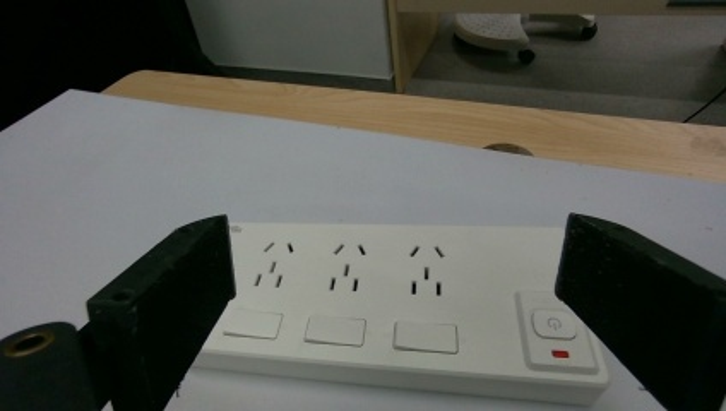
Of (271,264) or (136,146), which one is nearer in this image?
(271,264)

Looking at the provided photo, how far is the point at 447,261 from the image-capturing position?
0.660 ft

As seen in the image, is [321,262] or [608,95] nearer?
[321,262]

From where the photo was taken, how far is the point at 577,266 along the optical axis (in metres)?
0.092

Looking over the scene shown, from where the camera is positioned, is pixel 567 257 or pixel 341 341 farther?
pixel 341 341

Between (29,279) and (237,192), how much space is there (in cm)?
15.8

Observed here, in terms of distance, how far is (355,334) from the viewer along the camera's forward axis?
7.04 inches

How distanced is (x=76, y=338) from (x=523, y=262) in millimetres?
188

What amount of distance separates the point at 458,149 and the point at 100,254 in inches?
11.29

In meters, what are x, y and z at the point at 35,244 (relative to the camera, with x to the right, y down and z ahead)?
(-0.261, 0.030, 0.295)

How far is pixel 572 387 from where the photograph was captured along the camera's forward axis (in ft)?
0.503

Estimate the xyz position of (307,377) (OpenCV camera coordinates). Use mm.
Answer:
(-27, 87, 188)

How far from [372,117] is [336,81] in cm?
117.9

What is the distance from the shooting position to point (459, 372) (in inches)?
6.36

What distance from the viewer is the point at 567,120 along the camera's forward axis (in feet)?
1.111

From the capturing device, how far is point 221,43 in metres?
1.562

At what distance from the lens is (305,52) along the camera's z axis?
4.815 ft

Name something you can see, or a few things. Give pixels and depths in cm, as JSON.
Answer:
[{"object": "round button", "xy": [553, 324], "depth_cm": 16.8}, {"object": "white power strip", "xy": [401, 315], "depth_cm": 18.3}]
